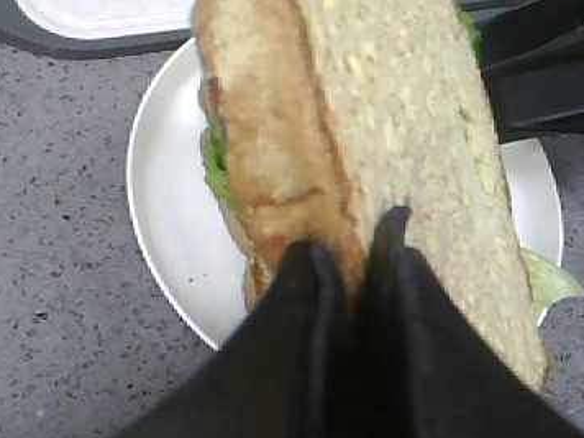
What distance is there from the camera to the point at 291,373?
0.279 feet

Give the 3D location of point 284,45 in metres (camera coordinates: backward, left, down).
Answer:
(-0.115, 0.001, -0.025)

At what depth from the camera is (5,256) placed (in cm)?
30.1

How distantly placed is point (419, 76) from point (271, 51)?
4.6cm

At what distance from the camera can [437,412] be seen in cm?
7.6

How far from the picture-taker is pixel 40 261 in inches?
11.93

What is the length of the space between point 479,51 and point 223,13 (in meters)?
0.24

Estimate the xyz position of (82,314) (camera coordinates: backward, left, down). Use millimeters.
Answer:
(-299, 73, 33)

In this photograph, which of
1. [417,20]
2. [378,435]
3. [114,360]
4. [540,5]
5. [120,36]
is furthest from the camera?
[120,36]

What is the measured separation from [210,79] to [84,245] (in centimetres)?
20.3

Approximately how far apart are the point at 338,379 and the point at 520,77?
20.3 cm

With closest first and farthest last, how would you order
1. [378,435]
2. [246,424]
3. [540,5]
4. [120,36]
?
[246,424] < [378,435] < [540,5] < [120,36]

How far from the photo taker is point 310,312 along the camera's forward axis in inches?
3.95

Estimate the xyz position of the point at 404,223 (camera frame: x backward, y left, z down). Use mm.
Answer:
(-128, -18, 1)

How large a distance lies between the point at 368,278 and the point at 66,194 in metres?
0.22

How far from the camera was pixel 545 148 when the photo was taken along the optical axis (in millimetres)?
383

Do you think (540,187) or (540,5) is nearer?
(540,5)

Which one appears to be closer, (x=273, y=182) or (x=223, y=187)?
(x=273, y=182)

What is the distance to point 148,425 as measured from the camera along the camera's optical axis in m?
0.07

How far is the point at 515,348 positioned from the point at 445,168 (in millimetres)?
49

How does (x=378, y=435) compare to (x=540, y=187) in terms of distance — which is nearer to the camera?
(x=378, y=435)

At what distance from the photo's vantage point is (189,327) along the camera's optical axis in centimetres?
30.5

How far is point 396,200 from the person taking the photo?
13.2 cm
